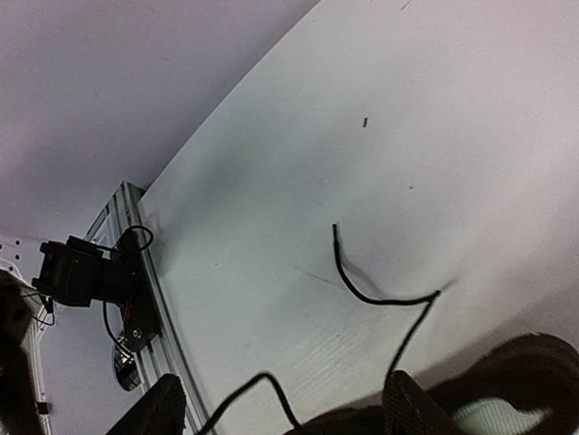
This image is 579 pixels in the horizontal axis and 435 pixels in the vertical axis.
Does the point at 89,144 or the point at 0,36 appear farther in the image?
the point at 89,144

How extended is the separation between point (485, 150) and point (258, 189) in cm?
25.9

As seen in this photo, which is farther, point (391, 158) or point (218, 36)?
point (218, 36)

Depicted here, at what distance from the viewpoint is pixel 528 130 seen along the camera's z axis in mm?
258

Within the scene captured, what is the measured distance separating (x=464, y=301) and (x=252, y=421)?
0.790ft

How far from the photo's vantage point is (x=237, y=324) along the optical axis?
0.375 metres

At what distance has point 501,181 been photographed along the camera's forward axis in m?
0.263

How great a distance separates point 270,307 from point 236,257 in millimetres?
80

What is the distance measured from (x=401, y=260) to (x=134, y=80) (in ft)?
1.450

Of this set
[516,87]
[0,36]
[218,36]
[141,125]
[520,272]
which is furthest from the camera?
[141,125]

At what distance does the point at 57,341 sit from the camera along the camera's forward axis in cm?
61.5

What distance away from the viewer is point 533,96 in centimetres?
26.2

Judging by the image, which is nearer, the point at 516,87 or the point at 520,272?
the point at 520,272

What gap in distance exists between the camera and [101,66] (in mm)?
423

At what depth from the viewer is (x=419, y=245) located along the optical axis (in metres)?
0.291

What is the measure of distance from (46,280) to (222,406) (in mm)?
264

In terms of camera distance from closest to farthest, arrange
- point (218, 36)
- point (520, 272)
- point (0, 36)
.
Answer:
point (520, 272) < point (0, 36) < point (218, 36)

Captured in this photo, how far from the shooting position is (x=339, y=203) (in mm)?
352

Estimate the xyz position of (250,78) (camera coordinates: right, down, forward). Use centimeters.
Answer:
(-5.9, -21.3, 50.9)

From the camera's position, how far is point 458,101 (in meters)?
0.308

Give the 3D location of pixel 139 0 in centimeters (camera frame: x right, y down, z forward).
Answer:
(-20.5, -29.8, 38.8)

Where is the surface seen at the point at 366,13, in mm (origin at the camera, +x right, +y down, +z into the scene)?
(107, -277, 416)

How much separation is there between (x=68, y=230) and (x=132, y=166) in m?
0.196
